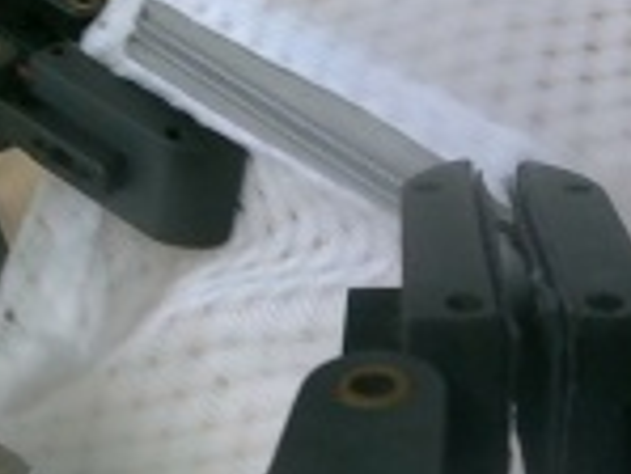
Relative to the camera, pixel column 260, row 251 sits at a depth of 6.1 inches.
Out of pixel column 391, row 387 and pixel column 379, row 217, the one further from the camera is pixel column 379, row 217.
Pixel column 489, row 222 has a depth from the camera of 3.5 inches.
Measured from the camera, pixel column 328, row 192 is 5.3 inches away.
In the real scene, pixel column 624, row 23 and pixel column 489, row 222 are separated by 3.0 inches, point to point.
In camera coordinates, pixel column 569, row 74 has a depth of 5.7 inches.
